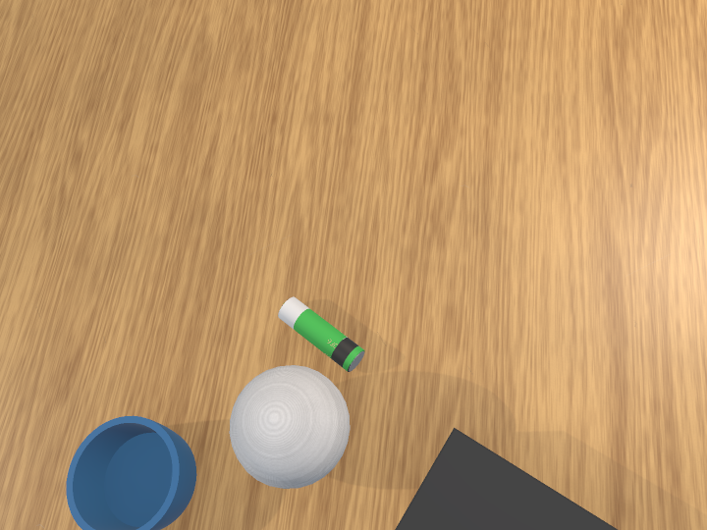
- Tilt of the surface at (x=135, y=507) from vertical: 90 degrees
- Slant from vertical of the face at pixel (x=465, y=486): 90 degrees
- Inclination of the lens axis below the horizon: 67 degrees
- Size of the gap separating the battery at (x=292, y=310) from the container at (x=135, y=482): 3 in
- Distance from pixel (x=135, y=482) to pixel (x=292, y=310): 5 in
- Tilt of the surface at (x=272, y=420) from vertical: 86 degrees
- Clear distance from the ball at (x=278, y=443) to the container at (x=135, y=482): 1 in
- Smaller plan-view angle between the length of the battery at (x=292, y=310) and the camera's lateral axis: 39 degrees
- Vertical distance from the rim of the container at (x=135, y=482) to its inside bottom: 1 in
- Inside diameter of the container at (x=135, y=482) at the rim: 2 in
